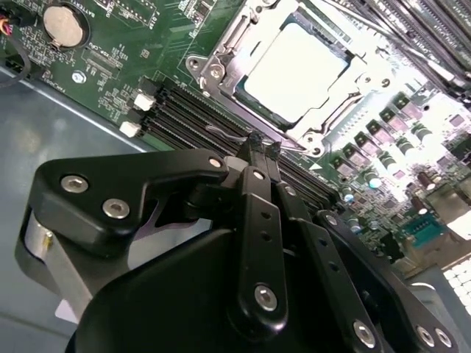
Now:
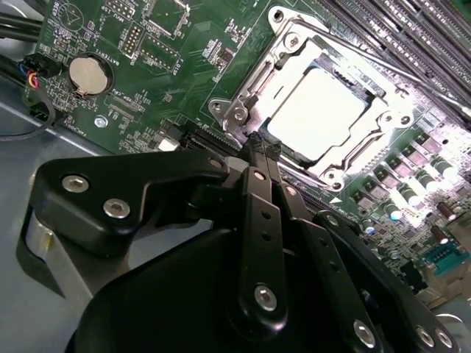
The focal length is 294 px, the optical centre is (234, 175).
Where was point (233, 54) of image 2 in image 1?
[210, 7]
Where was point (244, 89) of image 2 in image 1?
[220, 44]
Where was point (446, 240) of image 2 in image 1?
[425, 210]
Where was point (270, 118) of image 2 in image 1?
[247, 76]
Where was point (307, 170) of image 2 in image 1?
[286, 134]
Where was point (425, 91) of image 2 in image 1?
[406, 52]
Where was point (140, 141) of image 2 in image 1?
[119, 99]
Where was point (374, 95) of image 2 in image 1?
[353, 55]
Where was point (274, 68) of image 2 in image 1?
[251, 22]
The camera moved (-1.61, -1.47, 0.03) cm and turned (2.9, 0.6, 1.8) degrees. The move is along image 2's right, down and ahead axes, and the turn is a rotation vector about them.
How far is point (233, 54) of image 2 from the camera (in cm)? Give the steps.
In image 1: (210, 7)
Lens distortion: small
Without the rotation = (210, 7) rotated by (-2.9, -0.6, -1.8) degrees = (203, 27)
Shift in x = 203 − 233 = -30 px
Pixels from centre = 203 − 234 = -31 px
Depth = (focal length × move right − pixels from centre × move ahead) ÷ shift = (294 × (-1.61) − (-31) × 0.03) ÷ (-30) = (-473.34 − (-0.93)) ÷ (-30) = -472.41 ÷ (-30) = 15.7 cm
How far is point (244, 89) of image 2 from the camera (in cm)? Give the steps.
In image 1: (220, 44)
Lens distortion: small
Without the rotation = (220, 44) rotated by (-2.9, -0.6, -1.8) degrees = (213, 62)
Shift in x = 213 − 244 = -31 px
Pixels from centre = 213 − 234 = -21 px
Depth = (focal length × move right − pixels from centre × move ahead) ÷ shift = (294 × (-1.61) − (-21) × 0.03) ÷ (-31) = (-473.34 − (-0.63)) ÷ (-31) = -472.71 ÷ (-31) = 15.2 cm
